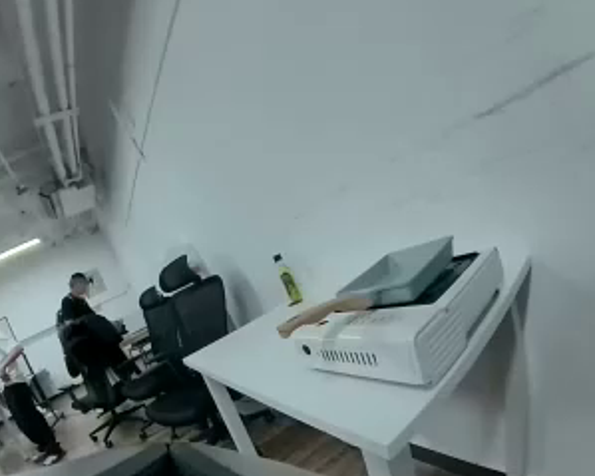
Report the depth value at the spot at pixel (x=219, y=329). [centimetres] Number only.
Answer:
175.7
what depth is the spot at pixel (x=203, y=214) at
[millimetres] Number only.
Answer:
1912
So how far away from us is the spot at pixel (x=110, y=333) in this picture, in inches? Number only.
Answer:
88.8
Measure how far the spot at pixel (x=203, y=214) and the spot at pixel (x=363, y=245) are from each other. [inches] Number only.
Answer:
46.2
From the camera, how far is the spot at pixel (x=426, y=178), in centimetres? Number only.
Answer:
84.3
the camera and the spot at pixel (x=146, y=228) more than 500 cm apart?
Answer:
No.
